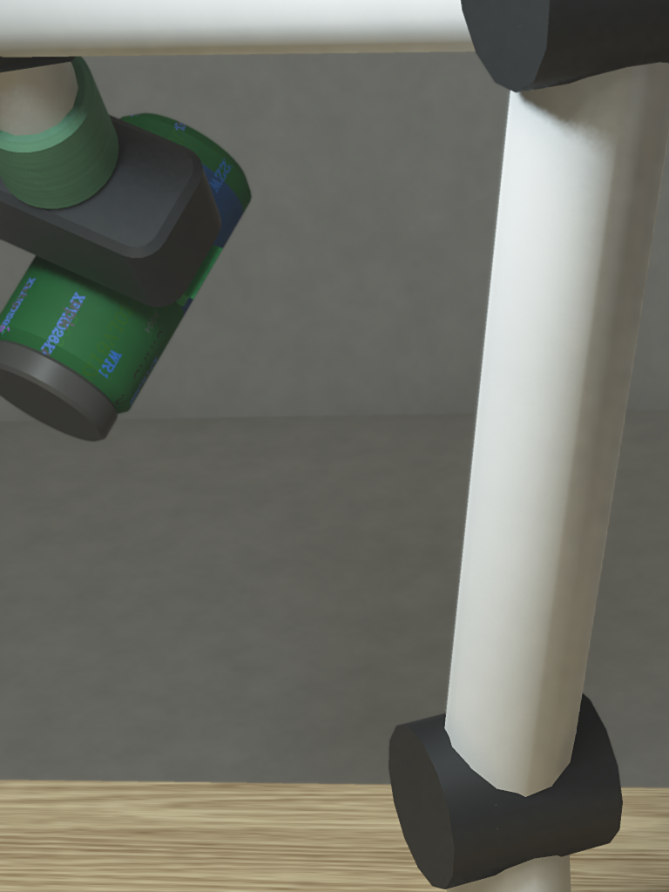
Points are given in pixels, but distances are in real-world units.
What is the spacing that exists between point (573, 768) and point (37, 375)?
43.3 cm

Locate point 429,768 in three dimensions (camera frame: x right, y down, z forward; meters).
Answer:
(0.030, 0.103, 0.746)

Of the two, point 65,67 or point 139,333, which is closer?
point 65,67

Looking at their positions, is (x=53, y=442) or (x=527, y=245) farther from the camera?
(x=53, y=442)

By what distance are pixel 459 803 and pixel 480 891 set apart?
44 millimetres

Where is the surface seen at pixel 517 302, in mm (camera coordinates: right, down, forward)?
(49, -38, 629)

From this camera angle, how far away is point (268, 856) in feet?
3.13

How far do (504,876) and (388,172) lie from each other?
9.208 ft

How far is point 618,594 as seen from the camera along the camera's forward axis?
303.0 centimetres

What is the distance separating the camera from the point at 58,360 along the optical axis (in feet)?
3.63

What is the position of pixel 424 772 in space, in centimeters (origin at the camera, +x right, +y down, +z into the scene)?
(2.9, 10.4, 75.2)

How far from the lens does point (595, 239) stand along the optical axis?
609 millimetres

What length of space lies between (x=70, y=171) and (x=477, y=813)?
383mm

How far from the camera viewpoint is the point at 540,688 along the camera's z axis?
714 millimetres

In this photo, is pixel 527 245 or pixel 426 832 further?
pixel 426 832

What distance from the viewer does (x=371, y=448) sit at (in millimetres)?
3545

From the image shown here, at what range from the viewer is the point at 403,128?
3.48 meters

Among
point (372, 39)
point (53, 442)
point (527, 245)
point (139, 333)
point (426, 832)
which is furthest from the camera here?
point (53, 442)

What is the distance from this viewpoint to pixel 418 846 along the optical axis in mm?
774

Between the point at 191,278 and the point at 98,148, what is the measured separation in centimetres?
8.9

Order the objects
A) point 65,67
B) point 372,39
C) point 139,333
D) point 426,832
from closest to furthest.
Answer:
point 372,39, point 426,832, point 65,67, point 139,333

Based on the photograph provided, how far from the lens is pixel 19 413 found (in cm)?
375.4

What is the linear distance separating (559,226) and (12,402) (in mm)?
593
